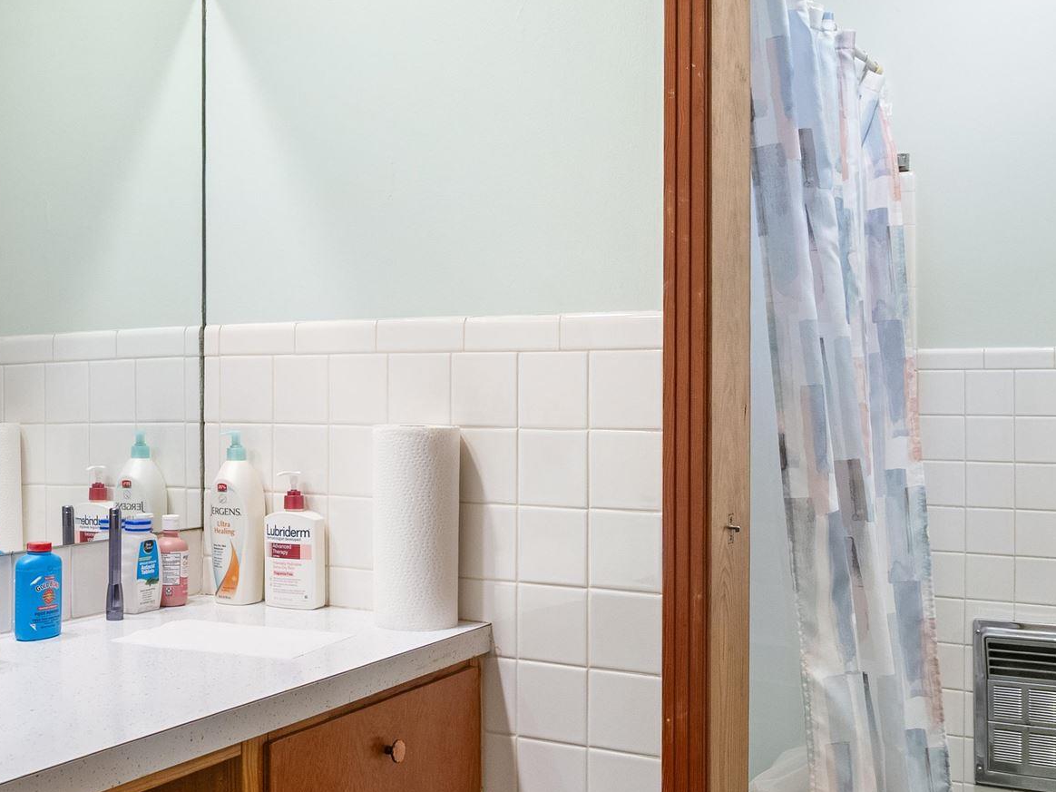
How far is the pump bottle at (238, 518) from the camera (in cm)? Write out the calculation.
Edges: (235, 433), (234, 603)
Actual span ≈ 27.5 cm
Apparent span = sqrt((235 - 234)^2 + (603 - 433)^2) = 170 px
Focal length ≈ 1240 px
Depth = focal length * actual span / apparent span = 1240 * 27.5 / 170 = 200.6 cm
